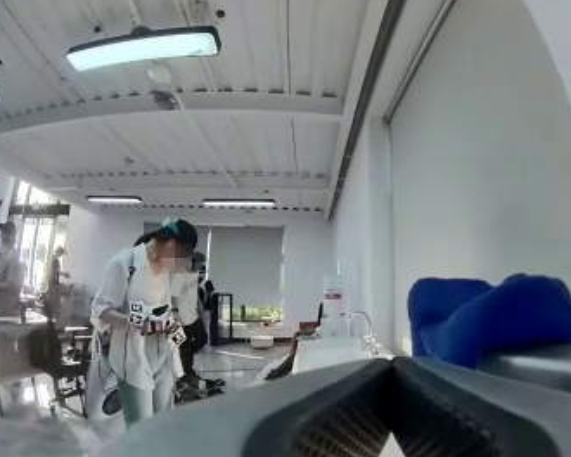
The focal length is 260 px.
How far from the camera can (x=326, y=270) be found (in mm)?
4518

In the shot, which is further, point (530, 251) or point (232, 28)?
point (232, 28)

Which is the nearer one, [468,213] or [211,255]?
[468,213]

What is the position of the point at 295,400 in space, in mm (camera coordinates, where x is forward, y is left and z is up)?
(70, 0, -50)

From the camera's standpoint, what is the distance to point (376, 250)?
1.717 meters

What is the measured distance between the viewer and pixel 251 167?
12.481ft

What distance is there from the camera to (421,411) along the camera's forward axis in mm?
71

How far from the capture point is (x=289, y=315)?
446.4cm

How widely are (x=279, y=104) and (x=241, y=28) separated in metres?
0.739

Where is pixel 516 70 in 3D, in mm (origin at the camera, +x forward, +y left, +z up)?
(499, -637, 506)

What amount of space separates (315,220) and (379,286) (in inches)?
119.92

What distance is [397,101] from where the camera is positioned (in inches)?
68.27

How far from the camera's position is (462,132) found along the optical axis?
0.841 m

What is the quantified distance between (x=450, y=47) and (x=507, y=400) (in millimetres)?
1457

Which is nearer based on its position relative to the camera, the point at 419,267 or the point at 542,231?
the point at 542,231

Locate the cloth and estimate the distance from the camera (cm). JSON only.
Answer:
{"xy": [506, 310], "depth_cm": 6.3}

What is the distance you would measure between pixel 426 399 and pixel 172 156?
3.986 metres

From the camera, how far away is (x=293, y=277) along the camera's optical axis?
455.9 centimetres
